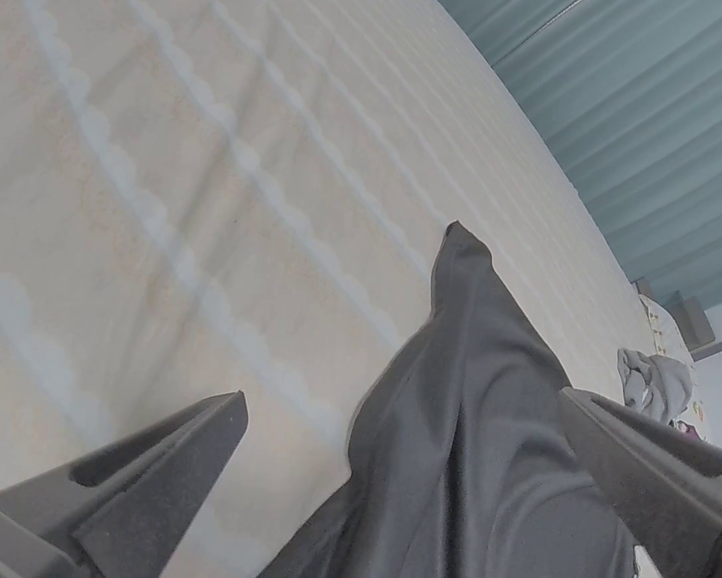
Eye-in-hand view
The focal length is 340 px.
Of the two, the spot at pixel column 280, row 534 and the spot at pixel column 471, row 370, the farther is the spot at pixel column 471, row 370.
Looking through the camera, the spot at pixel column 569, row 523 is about 27.6 cm away.
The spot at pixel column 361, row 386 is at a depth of 20.2 cm.
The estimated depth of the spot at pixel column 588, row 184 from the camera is 133.4 cm.
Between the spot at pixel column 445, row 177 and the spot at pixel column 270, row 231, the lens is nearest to the spot at pixel column 270, row 231.
